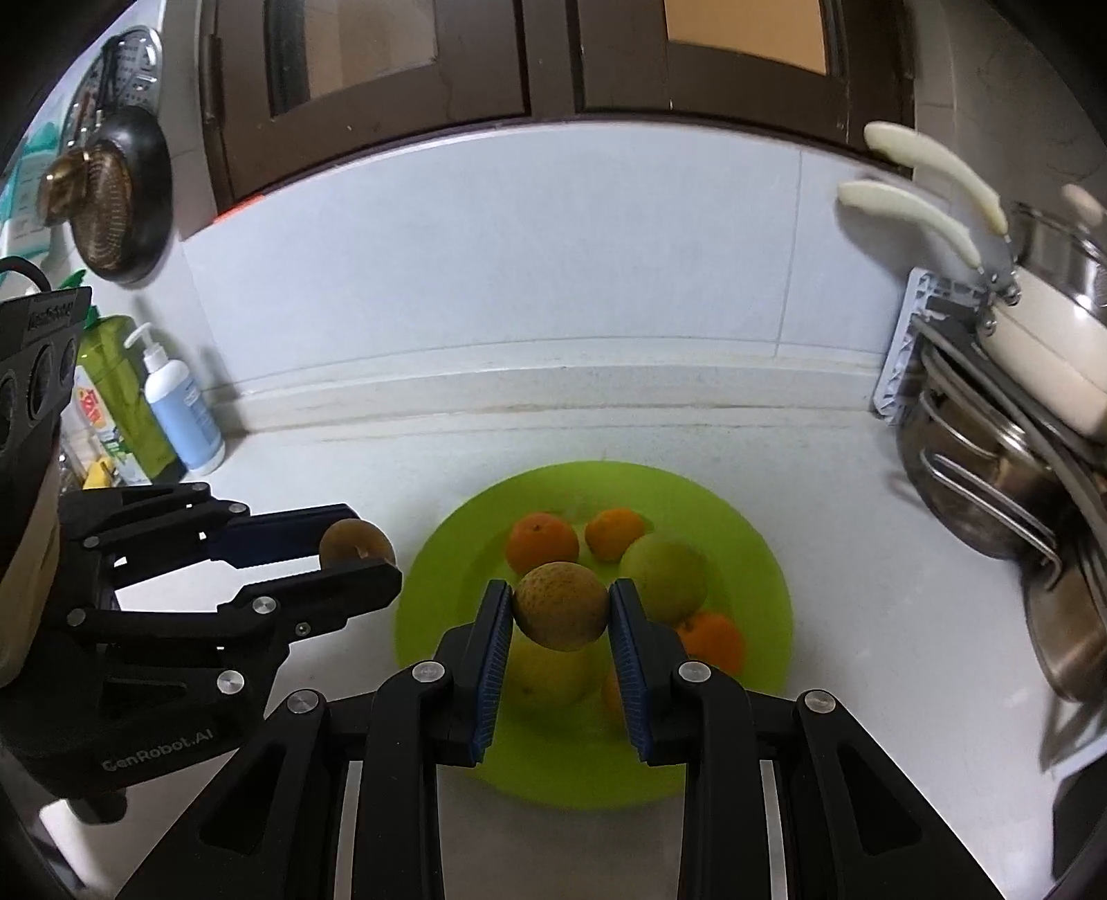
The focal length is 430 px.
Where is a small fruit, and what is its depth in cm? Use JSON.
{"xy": [540, 538], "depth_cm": 23.4}
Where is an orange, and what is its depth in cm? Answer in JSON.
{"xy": [613, 529], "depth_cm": 24.4}
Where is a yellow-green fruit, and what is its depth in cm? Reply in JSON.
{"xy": [666, 570], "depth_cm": 20.1}
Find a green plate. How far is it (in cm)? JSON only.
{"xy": [562, 757], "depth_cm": 16.6}
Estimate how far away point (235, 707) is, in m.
0.061
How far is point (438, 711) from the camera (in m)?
0.071
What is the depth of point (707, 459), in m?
0.330
